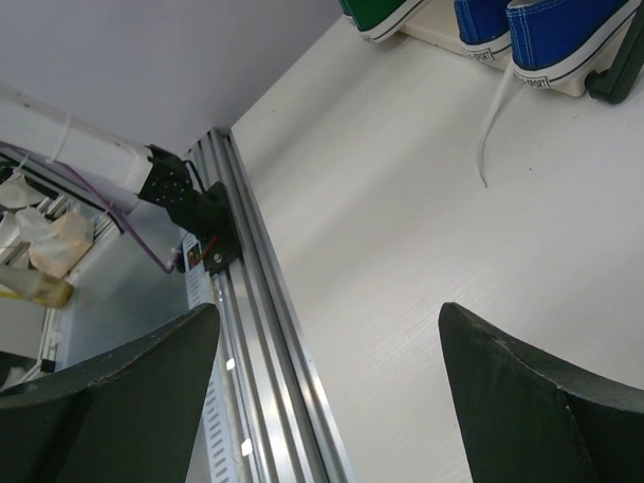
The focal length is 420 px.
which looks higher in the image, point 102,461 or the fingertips The fingertips.
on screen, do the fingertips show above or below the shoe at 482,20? Below.
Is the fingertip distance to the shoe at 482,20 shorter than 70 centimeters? Yes.
